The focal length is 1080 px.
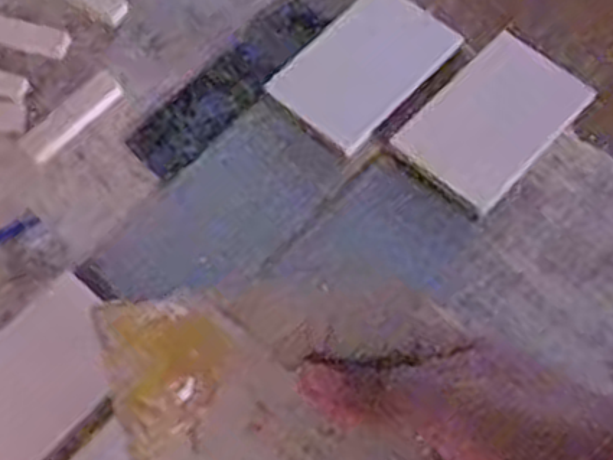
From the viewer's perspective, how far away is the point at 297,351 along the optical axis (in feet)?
2.426

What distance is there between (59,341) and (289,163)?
0.207 meters

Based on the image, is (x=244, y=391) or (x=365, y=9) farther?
(x=365, y=9)

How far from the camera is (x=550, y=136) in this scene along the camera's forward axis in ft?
2.628

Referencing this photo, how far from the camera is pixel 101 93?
2.755 ft

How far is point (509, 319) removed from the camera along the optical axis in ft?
2.452

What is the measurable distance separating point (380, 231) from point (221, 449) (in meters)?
0.189

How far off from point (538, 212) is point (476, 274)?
68 millimetres

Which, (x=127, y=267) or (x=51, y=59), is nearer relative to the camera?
(x=127, y=267)

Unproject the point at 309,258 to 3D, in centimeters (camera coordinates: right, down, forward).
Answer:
(0.2, 2.0, 76.4)

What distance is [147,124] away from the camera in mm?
824

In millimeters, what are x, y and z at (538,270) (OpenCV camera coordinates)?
(163, 28, 765)

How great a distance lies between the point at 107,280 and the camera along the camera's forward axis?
2.530 ft

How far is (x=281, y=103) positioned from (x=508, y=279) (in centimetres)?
21.5

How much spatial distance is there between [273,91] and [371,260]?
158 millimetres

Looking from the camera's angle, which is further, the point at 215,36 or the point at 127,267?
the point at 215,36

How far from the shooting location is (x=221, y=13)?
863 mm

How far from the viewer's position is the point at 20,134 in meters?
0.825

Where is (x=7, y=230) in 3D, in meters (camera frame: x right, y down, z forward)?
(-0.220, 0.000, 0.795)

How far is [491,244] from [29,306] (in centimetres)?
33.2

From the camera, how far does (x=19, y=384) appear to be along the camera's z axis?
75.7 centimetres
